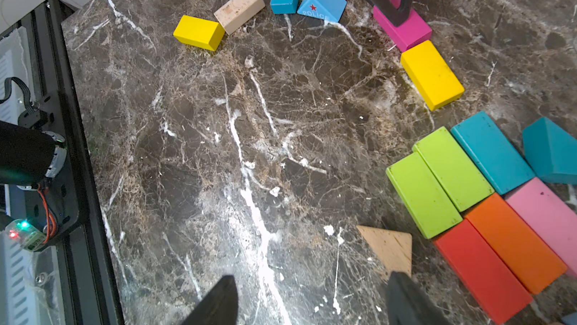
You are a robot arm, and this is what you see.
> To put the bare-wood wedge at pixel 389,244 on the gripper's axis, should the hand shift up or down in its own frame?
Down
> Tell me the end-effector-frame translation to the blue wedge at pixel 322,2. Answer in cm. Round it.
Right 1 cm; up 10 cm; forward 24 cm
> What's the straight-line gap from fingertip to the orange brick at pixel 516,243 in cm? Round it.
17 cm
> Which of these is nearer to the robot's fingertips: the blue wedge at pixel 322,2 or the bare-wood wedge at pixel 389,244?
The bare-wood wedge
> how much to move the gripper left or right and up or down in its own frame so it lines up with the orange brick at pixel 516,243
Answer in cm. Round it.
Right 14 cm; down 5 cm
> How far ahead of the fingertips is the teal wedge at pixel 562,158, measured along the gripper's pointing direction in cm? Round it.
9 cm
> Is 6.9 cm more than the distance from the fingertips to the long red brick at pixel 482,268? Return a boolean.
False
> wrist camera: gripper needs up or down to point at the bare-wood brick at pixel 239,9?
Up
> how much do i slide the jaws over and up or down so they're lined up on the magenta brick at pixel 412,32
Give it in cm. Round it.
Right 9 cm; up 8 cm
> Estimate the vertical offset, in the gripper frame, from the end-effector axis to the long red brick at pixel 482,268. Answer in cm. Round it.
Down 6 cm
